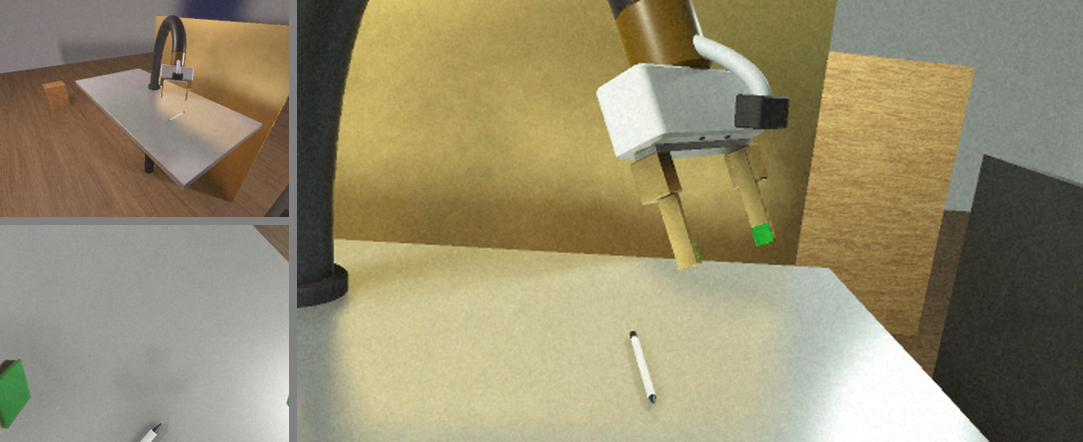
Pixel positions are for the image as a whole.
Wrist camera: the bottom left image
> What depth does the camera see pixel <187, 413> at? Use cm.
approximately 24.2 centimeters
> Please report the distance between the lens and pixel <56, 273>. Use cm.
approximately 26.0 centimeters
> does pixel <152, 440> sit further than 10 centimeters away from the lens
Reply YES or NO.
YES
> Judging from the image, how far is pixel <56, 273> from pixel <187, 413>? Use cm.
approximately 19.3 centimeters
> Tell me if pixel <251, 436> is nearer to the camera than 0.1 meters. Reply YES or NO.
NO
